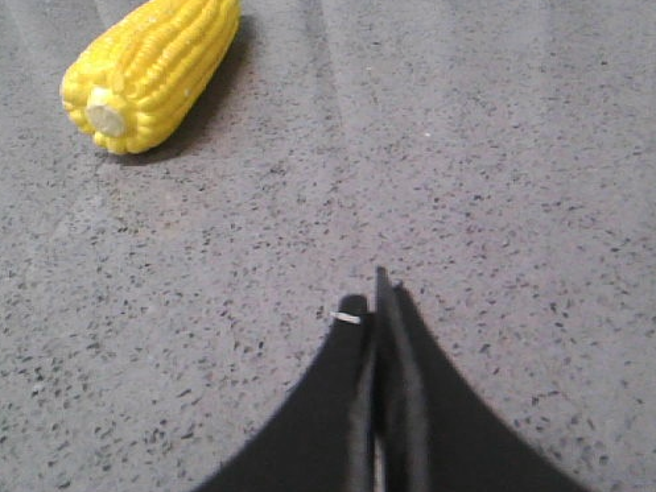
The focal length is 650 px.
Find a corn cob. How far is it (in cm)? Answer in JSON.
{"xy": [152, 63], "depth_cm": 28.6}
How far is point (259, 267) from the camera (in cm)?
22.3
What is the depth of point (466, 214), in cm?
23.4
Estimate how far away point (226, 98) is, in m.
0.340
